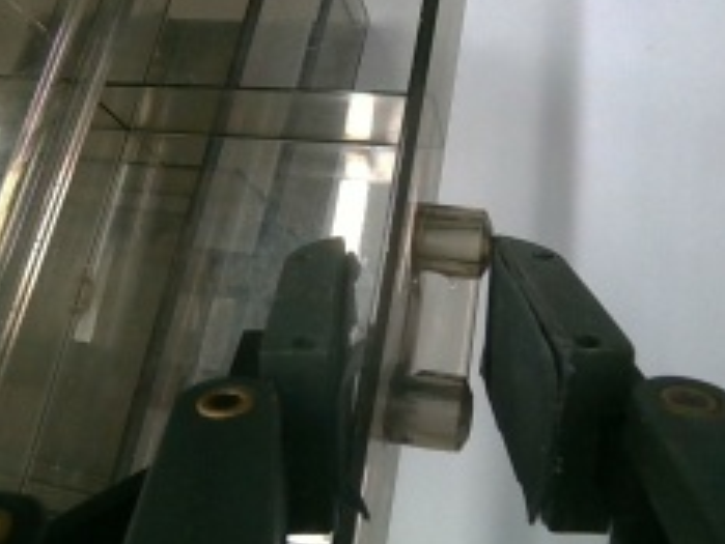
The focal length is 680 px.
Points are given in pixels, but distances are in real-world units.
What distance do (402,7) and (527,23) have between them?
1.58 inches

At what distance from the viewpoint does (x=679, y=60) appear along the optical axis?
0.19 m

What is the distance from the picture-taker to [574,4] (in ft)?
0.67

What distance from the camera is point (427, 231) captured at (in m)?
0.10

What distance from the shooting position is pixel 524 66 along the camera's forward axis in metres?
0.20

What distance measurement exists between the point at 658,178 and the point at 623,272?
29 millimetres

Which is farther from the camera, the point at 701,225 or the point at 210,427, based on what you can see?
the point at 701,225

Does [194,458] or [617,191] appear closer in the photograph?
[194,458]

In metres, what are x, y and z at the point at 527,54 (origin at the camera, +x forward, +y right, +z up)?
(0.203, 0.050, 0.066)

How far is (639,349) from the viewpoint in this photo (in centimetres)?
17.1

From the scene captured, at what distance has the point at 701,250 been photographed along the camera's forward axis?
0.17 meters

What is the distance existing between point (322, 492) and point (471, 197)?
0.13 meters

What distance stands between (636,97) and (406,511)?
5.12 inches

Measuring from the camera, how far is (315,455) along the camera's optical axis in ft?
0.26

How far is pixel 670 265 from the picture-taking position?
0.577ft

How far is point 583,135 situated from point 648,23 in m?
0.04

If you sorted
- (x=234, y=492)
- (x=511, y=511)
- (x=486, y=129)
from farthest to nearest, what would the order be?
(x=486, y=129) → (x=511, y=511) → (x=234, y=492)

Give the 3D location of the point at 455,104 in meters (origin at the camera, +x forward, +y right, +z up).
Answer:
(0.202, 0.028, 0.051)

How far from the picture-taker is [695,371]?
16.7 cm

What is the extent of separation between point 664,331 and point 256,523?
0.471 ft

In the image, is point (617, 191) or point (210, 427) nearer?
point (210, 427)

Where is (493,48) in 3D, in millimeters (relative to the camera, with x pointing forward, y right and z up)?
(206, 40, 69)

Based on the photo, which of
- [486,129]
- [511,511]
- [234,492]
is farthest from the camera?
[486,129]
